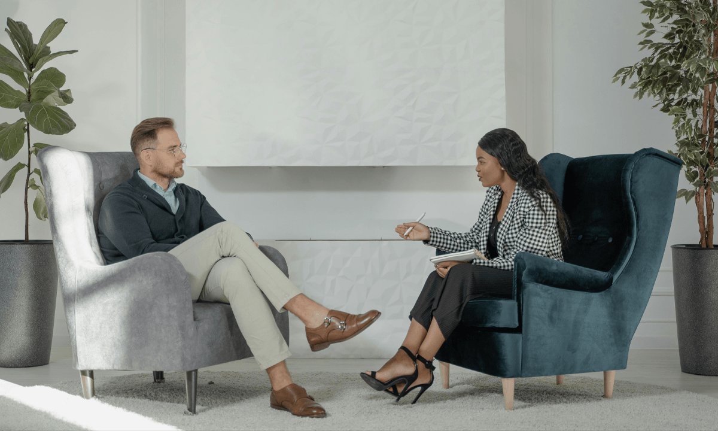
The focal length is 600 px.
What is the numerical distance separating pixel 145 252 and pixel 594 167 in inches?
71.7

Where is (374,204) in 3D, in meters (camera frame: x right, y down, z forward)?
(0.09, -0.07, 3.69)

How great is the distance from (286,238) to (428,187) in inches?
36.9

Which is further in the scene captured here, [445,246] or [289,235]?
[289,235]

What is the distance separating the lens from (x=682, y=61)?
9.63ft

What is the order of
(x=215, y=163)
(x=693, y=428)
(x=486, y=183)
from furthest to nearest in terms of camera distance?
(x=215, y=163) → (x=486, y=183) → (x=693, y=428)

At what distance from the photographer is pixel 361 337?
3.34 metres

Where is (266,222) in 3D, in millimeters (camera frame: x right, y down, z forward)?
(-573, 46, 3699)

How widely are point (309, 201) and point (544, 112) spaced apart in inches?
61.3

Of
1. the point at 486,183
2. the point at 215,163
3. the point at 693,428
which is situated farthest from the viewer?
the point at 215,163

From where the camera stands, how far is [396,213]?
369 centimetres

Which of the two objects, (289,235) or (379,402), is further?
(289,235)

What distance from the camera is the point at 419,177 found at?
12.1 feet

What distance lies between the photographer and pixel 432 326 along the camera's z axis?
7.15 feet

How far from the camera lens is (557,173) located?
262 cm

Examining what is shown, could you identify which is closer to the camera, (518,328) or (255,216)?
(518,328)

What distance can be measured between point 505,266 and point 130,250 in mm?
1409

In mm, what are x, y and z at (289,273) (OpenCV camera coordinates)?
(-390, 326, 3367)

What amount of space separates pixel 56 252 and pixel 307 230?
5.50ft

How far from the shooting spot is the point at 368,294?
11.0ft

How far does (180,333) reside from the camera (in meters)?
2.04

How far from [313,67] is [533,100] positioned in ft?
4.57

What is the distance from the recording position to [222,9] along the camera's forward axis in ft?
10.8
